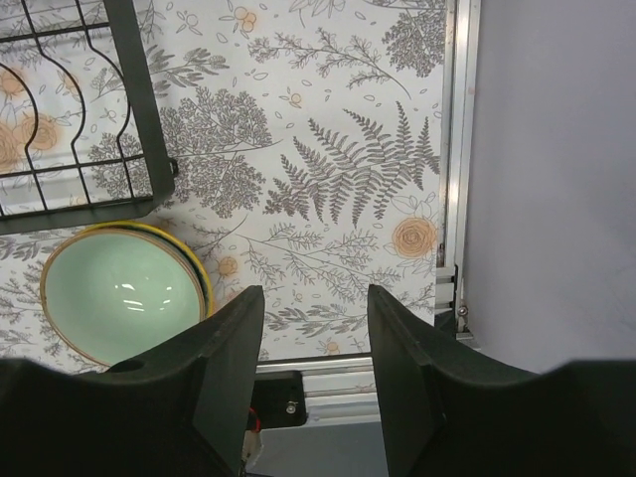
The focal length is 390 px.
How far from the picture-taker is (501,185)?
321 mm

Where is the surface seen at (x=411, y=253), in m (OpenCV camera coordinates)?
(0.087, 0.010, 0.364)

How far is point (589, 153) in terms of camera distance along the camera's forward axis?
0.216 m

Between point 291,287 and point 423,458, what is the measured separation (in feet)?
0.999

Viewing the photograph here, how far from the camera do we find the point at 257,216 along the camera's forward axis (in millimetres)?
345

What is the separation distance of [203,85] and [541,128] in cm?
24.8

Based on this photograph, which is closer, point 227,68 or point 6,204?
point 227,68

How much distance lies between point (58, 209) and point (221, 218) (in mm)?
128

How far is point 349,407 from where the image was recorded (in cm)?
43.0

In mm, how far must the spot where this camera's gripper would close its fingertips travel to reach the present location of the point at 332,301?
234

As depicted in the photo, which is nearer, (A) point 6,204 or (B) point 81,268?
(B) point 81,268

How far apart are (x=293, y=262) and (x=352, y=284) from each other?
0.060 metres

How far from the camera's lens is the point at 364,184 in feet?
1.110

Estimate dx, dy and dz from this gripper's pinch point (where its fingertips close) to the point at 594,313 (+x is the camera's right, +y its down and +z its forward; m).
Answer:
(0.163, 0.022, 0.076)

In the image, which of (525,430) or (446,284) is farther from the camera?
(446,284)

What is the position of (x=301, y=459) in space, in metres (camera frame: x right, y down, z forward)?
(-0.020, 0.255, 0.456)

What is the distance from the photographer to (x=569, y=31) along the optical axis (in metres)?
0.220

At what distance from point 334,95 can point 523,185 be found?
160mm

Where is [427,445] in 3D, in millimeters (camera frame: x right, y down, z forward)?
(19, 35, 67)

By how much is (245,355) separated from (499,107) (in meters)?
0.294

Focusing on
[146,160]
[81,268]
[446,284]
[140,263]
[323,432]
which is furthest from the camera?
[323,432]

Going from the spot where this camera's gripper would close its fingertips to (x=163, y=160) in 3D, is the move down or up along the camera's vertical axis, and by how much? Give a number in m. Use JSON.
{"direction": "up", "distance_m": 0.080}

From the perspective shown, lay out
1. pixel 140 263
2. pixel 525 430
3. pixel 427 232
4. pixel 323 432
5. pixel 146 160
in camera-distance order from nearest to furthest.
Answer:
1. pixel 525 430
2. pixel 146 160
3. pixel 140 263
4. pixel 427 232
5. pixel 323 432

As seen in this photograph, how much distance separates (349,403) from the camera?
1.403 feet

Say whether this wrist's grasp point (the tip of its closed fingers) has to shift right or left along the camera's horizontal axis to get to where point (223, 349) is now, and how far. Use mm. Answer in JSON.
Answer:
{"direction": "left", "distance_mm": 20}

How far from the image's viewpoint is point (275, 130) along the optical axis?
319 millimetres

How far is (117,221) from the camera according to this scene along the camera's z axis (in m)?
0.272
